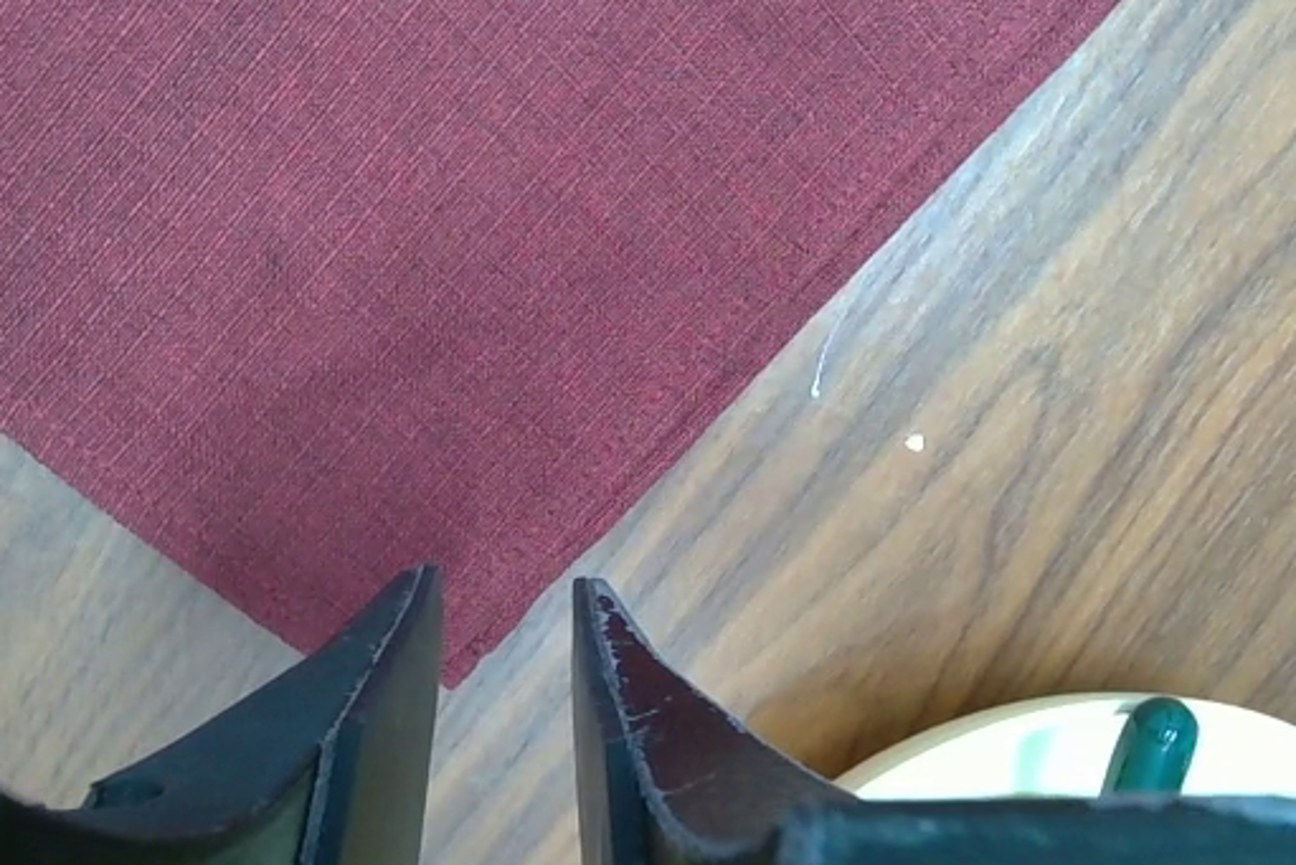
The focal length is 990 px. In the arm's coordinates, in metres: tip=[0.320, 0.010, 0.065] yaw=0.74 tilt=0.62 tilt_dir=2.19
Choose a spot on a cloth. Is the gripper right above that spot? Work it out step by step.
Cloth: pixel (353, 183)
Going straight down, the gripper lands at: (493, 498)
Gap right in the image ~ -0.025 m
Gap up in the image ~ 0.061 m
Image right, in the arm's axes = (cos(yaw), sin(yaw)) = (cos(0.74), sin(0.74)) = (0.738, 0.674)
Image up, in the arm's axes = (-sin(yaw), cos(yaw)) = (-0.674, 0.738)
Move = gap right * image right + gap up * image up = -0.025 * (0.738, 0.674) + 0.061 * (-0.674, 0.738) = (-0.060, 0.028) m
Goal = tip + move = (0.320, 0.010) + (-0.060, 0.028) = (0.260, 0.038) m
Distance to move = sqrt((-0.060)**2 + 0.028**2) = 0.066 m
Lined up (within 0.02 m)? 0.066 >= 0.02, so no
